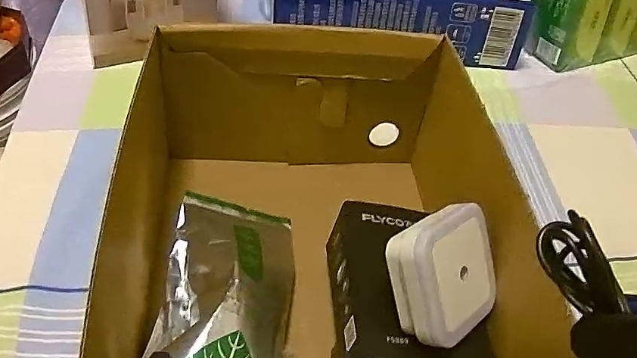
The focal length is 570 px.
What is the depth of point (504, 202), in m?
0.297
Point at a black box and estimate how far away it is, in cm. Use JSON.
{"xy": [367, 331], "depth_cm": 29.5}
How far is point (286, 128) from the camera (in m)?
0.441
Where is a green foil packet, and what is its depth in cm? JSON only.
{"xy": [228, 290], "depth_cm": 32.1}
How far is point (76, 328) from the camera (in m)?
0.365
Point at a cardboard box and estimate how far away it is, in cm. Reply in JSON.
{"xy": [489, 30], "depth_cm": 54.7}
